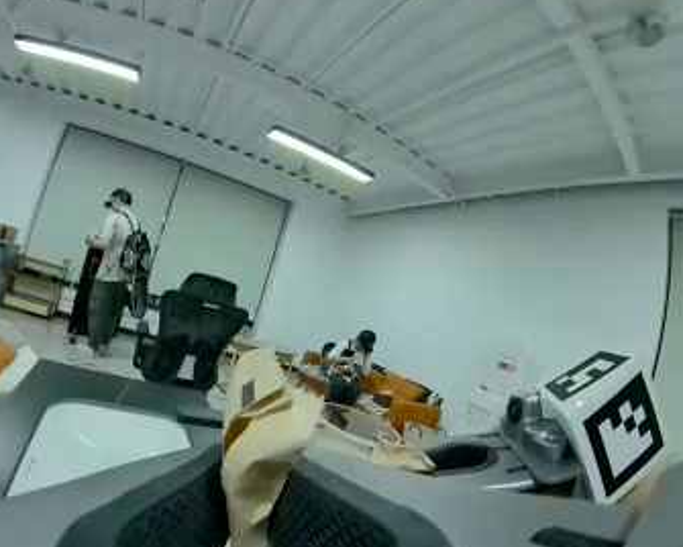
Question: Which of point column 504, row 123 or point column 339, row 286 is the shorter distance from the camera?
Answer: Point column 504, row 123 is in front.

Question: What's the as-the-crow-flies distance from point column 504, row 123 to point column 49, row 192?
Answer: It comes to 5.35 m.

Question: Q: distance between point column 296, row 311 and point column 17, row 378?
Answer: The distance is about 4.15 m.

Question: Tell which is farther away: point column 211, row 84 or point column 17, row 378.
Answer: Point column 211, row 84 sits farther back.

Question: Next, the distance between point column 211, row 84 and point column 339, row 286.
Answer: About 3.47 m.

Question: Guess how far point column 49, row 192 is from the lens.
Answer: It's roughly 2.97 m from the lens.

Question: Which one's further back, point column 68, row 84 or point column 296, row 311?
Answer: Point column 296, row 311 is further.

